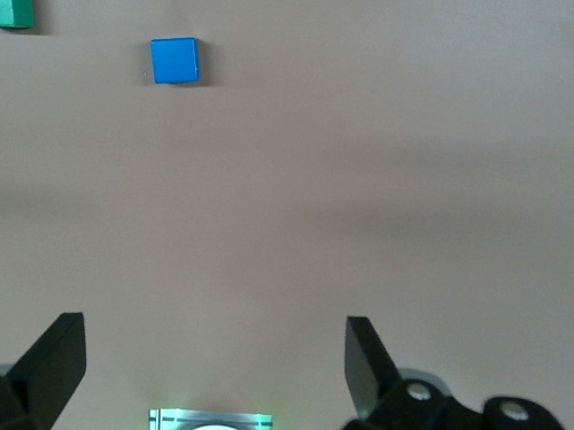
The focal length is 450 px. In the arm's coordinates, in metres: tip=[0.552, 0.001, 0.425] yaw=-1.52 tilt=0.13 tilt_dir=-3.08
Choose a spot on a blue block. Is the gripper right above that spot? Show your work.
Blue block: at (176, 65)
Spot straight below the gripper: (237, 131)
Error right in the image ≈ -0.069 m
Error up in the image ≈ 0.086 m
Image right, in the arm's axes = (cos(yaw), sin(yaw)) = (cos(-1.52), sin(-1.52)) = (0.051, -0.999)
Image up, in the arm's axes = (-sin(yaw), cos(yaw)) = (0.999, 0.051)
Move = error right × image right + error up × image up = -0.069 × (0.051, -0.999) + 0.086 × (0.999, 0.051) = (0.082, 0.073) m
New position = tip + move = (0.552, 0.001) + (0.082, 0.073) = (0.634, 0.074) m
Distance to move = √(0.082² + 0.073²) = 0.110 m
Lined up (within 0.02 m)? 0.110 ≥ 0.02, so no
